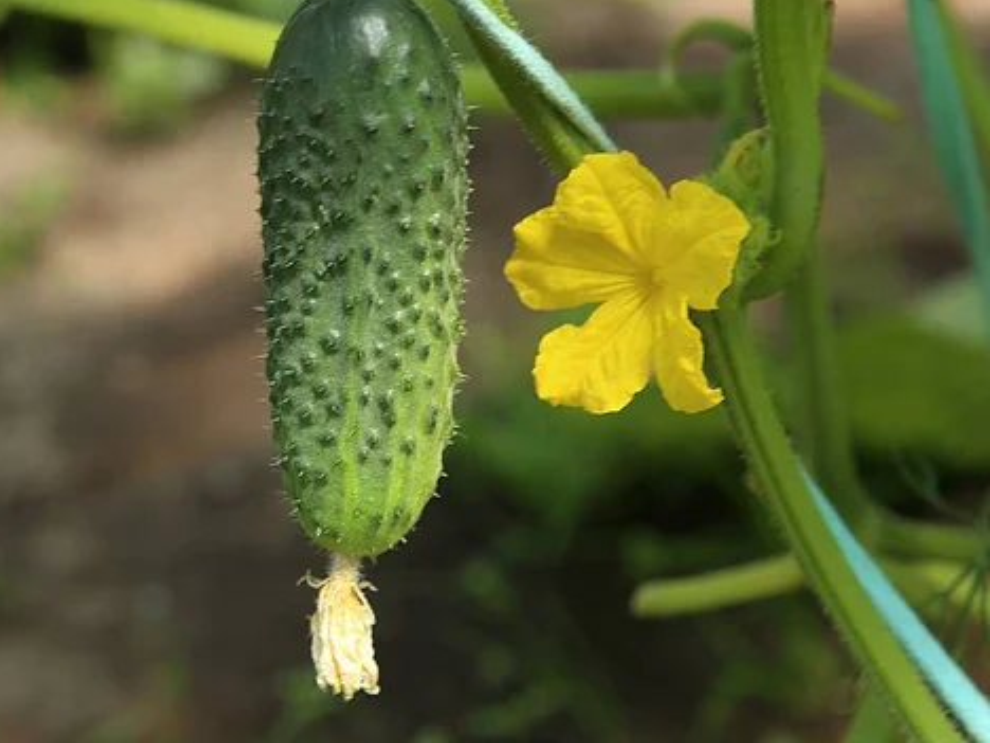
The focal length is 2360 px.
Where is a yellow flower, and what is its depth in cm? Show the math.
Location: (627, 282)
Opposite edges: (610, 411), (635, 157)
Span in the image = √((635 - 610)² + (411 - 157)²) = 255 px
Actual span ≈ 4.1 cm
Depth = focal length · actual span / span in the image = 2360 · 4.1 / 255 = 37.9 cm
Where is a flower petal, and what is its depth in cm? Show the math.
Location: (565, 263)
Opposite edges: (515, 250), (633, 282)
Span in the image = √((633 - 515)² + (282 - 250)²) = 122 px
Actual span ≈ 2.0 cm
Depth = focal length · actual span / span in the image = 2360 · 2.0 / 122 = 38.7 cm
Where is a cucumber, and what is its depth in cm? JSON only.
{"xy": [360, 259], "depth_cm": 39.7}
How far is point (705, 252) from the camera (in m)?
0.38
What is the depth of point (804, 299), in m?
0.51
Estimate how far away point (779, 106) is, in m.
0.41
